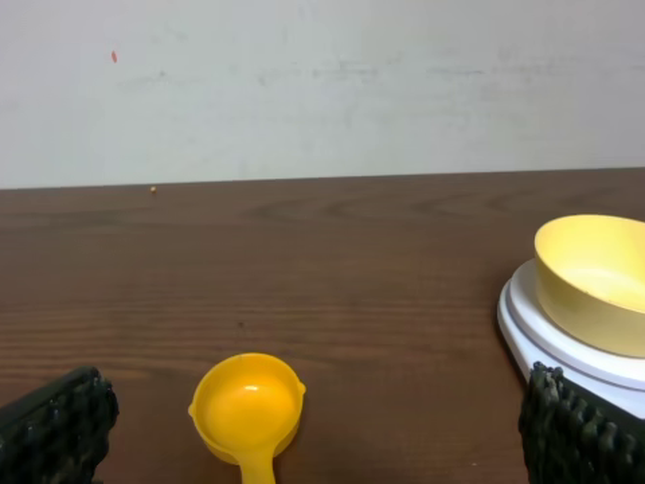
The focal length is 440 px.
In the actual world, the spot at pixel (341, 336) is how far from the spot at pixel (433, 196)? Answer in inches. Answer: 11.0
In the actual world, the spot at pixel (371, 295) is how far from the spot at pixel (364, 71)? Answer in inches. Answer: 11.8
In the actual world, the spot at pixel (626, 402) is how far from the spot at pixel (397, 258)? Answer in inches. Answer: 8.7
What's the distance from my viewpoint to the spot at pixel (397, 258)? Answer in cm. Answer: 43.7
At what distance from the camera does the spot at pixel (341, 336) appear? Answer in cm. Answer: 34.5
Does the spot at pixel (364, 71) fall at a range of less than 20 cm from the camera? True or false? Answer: false
